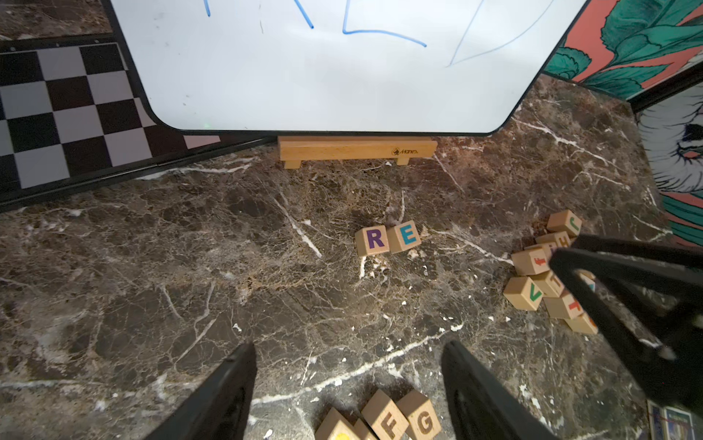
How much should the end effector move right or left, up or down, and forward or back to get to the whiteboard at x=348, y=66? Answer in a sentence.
You'd move 0.1 inches to the right, 3.9 inches up and 7.9 inches forward.
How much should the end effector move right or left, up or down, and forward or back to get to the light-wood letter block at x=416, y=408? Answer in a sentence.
You'd move 2.8 inches to the right, 7.5 inches down and 3.1 inches forward.
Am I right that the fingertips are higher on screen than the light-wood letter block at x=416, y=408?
Yes.
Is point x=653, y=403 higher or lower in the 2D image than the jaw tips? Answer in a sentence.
Point x=653, y=403 is lower in the 2D image.
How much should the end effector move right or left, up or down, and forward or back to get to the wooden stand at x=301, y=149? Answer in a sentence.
You'd move 1.8 inches to the left, 1.1 inches up and 7.6 inches forward.
